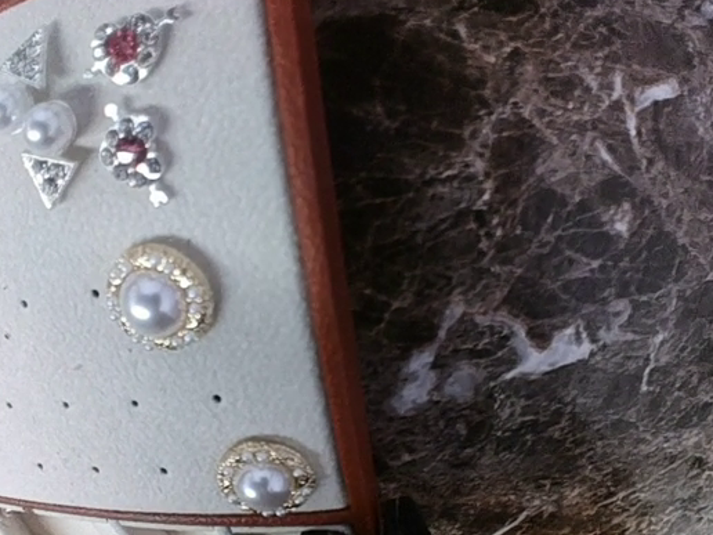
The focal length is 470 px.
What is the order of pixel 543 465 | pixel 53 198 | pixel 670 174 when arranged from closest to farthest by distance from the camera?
pixel 53 198 < pixel 670 174 < pixel 543 465

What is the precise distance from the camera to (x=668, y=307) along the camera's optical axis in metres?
0.085

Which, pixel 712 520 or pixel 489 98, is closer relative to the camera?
pixel 489 98

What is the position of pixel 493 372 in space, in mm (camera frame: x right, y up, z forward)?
(27, -21, 90)

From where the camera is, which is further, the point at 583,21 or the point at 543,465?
the point at 543,465

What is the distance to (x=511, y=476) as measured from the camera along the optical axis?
100mm

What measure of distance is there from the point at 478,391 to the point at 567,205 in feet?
0.133

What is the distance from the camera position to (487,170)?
77 millimetres

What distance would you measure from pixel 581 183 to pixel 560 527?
0.092m

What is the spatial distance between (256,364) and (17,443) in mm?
54

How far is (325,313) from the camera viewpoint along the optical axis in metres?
0.060

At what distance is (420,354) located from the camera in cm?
8.9

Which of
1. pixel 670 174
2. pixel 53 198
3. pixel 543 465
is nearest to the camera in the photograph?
pixel 53 198

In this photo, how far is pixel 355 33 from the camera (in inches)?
2.75

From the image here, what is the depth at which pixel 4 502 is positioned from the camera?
0.247 ft

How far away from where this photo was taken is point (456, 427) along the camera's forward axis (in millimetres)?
94

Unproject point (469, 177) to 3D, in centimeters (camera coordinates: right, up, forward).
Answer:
(1.9, 1.5, 7.7)

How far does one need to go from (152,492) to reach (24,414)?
0.088 feet

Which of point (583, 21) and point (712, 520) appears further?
point (712, 520)

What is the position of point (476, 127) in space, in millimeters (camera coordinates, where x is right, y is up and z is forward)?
(20, 23, 75)

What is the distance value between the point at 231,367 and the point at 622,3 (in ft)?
0.289

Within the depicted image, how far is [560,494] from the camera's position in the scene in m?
0.102

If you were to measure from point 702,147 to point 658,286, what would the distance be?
30 millimetres
